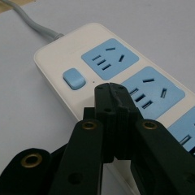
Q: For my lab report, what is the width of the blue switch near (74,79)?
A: 1.1 centimetres.
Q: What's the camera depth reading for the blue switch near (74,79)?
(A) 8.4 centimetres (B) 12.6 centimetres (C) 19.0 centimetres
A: (B)
